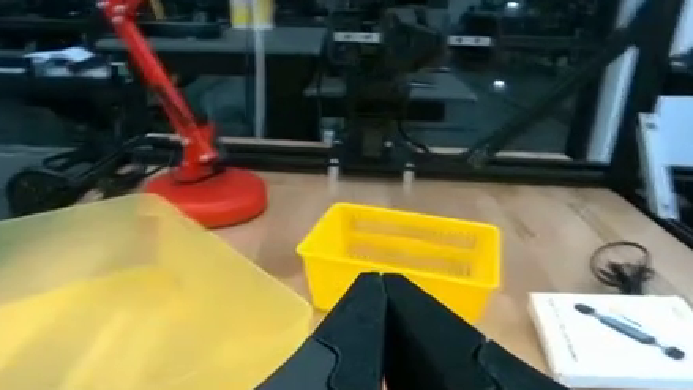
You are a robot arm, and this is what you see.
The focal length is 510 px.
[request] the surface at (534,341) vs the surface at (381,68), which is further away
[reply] the surface at (381,68)
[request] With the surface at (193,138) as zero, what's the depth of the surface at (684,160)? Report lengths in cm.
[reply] ~18.5 cm
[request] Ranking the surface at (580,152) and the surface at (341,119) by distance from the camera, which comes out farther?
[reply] the surface at (580,152)
